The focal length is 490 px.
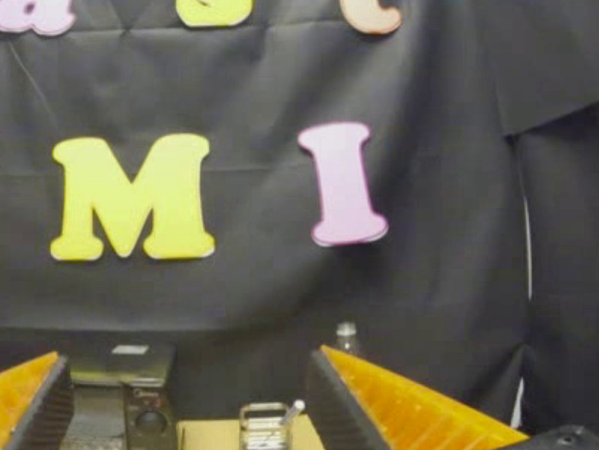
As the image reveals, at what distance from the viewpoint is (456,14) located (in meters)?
1.173

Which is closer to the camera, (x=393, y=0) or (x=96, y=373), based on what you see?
(x=96, y=373)

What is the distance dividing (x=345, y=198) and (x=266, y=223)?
186 mm

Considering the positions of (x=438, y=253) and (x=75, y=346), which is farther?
(x=438, y=253)

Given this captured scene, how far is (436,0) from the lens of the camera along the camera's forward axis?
3.851ft

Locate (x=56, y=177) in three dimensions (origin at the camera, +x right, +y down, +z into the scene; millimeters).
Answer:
(-535, -114, 956)

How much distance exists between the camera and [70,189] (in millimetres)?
959

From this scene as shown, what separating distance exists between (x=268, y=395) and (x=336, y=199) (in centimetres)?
50.3

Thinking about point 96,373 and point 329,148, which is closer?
point 96,373

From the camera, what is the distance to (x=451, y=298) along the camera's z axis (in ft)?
3.471

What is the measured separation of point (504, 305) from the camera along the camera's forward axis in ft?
3.506

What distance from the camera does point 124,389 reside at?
545 mm

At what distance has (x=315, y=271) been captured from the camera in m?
1.021

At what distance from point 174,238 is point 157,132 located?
0.278 meters

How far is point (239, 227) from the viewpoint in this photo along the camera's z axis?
1.018 meters

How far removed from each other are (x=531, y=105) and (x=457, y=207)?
1.073 ft

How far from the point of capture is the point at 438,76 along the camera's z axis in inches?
44.69

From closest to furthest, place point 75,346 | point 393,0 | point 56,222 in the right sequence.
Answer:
point 75,346
point 56,222
point 393,0

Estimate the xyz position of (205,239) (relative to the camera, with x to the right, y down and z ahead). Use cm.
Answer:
(-19.8, 3.7, 100.5)

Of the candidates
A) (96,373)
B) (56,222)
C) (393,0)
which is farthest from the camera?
(393,0)

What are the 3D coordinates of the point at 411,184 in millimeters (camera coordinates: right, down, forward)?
(264, -100, 1095)

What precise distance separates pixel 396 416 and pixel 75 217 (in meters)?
0.975

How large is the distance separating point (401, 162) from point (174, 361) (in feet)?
2.281
